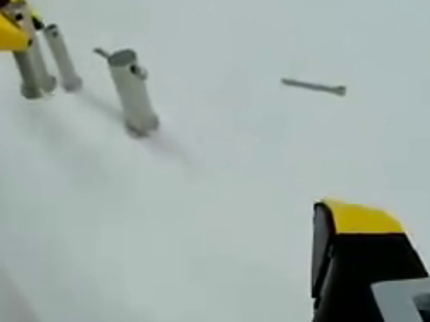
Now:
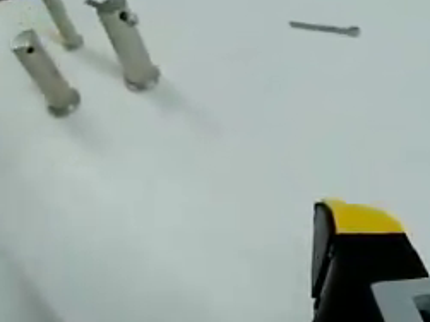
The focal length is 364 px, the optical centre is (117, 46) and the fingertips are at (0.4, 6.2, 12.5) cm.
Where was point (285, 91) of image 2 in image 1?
[276, 144]
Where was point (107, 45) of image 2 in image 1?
[111, 92]
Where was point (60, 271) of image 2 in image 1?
[60, 296]
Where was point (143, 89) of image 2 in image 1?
[142, 136]
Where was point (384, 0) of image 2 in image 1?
[370, 60]
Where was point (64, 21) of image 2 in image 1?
[64, 62]
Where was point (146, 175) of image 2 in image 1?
[145, 215]
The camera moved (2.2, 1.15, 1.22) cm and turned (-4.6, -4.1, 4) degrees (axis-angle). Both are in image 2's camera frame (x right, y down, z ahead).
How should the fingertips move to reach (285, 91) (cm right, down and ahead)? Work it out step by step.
Same point in image 1: (276, 144)
Lens distortion: too large to triangulate
Depth by eye ~ 19.9 cm
Right of the camera ~ 10.0 cm
Down from the camera ~ 2.7 cm
Offset = (right, down, depth) - fingertips = (10.0, 2.7, 19.9) - (0.4, 6.2, 12.5) = (9.6, -3.5, 7.4) cm
Between the fingers? no
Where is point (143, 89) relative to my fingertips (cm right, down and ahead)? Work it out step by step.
Same point in image 1: (142, 136)
Lens distortion: small
With the camera's turn undone = (142, 136) rotated by (4.6, 4.1, -4) degrees = (173, 103)
Shift in x = 173 - 143 = 30 px
Pixels from centre = 173 - 117 = 56 px
Depth = (focal length * move right - pixels from centre * move ahead) / shift = (364 * 2.2 - 56 * 1.22) / 30 = (800.8 - 68.32) / 30 = 732.48 / 30 = 24.4 cm
Right of the camera = (x - centre x) * depth / focal length = (143 - 117) * 24.4 / 364 = 1.7 cm
Down from the camera = (y - centre y) * depth / focal length = (89 - 46) * 24.4 / 364 = 2.9 cm
Offset = (right, down, depth) - fingertips = (1.7, 2.9, 24.4) - (0.4, 6.2, 12.5) = (1.3, -3.3, 11.9) cm
Between the fingers? no
